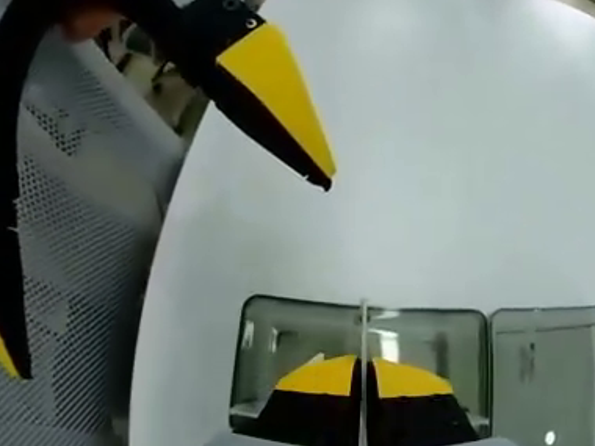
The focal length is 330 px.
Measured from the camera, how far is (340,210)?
21.7 centimetres

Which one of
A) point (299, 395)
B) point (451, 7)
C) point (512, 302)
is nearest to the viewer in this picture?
point (299, 395)

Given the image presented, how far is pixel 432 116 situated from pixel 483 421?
23.1cm

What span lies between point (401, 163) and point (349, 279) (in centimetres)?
9.6

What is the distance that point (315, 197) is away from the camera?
222mm

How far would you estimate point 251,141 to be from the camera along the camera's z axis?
248 millimetres

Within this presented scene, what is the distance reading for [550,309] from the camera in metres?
0.143

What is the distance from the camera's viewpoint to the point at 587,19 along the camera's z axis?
14.99 inches

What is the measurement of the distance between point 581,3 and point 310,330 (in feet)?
13.952

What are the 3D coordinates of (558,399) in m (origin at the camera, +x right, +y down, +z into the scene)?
(0.140, 0.105, 0.124)

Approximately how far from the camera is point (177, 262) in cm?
20.8

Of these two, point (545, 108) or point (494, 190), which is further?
point (545, 108)

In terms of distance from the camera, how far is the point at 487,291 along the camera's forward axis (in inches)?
7.22

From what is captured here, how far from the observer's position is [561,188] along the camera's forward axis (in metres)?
0.212

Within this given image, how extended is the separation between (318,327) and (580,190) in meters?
0.250

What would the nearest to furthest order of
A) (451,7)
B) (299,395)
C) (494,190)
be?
(299,395)
(494,190)
(451,7)

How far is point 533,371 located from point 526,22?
0.487m

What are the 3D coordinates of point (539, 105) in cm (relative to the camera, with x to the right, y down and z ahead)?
(24.2, -12.2, 25.7)

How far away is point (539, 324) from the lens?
0.471 feet

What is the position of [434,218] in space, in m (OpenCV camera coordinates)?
(0.092, -0.003, 0.209)

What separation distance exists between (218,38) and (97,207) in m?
0.164

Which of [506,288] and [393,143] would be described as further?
[393,143]

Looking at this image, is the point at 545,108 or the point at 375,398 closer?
the point at 375,398
